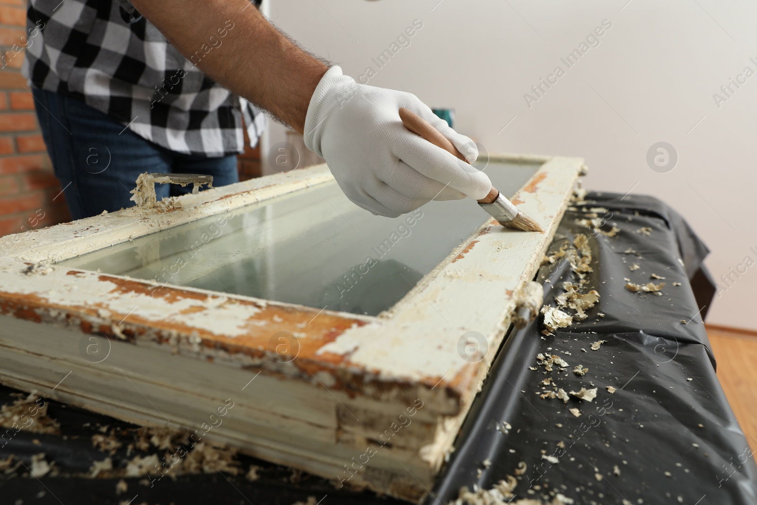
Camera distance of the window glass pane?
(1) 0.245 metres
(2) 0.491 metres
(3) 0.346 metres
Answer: 2
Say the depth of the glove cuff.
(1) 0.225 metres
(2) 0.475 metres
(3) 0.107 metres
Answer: 2
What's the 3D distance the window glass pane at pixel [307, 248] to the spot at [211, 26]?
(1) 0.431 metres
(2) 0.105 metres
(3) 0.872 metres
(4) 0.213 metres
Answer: 4
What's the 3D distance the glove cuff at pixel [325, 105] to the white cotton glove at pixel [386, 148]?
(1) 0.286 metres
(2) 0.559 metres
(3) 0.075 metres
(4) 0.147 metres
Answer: 3
